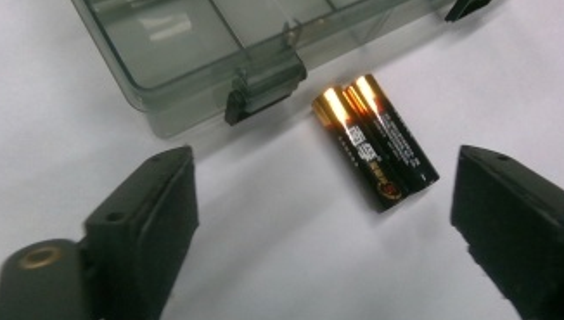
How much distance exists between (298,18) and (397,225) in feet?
0.317

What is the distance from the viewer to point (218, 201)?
13.4cm

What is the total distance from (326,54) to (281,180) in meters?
0.053

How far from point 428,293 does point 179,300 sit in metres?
0.089

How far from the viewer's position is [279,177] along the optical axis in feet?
0.463

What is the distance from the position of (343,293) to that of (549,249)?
7.9 cm

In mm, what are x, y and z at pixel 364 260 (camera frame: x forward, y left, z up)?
(138, -30, -37)

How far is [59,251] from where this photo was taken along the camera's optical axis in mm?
62

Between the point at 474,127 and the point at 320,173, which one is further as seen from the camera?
the point at 474,127

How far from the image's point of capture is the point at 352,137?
141mm

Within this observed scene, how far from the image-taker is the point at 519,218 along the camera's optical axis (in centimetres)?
7.2

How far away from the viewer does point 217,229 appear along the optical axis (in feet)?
0.432

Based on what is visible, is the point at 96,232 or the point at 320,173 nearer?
the point at 96,232

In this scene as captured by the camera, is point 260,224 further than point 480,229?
Yes

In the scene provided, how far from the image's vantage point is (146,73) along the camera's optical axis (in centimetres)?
14.2

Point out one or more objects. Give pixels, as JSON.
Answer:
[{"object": "clear grey compartment box", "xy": [184, 102]}]

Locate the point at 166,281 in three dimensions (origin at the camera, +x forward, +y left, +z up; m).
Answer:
(0.076, 0.023, -0.024)

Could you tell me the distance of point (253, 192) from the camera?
138mm
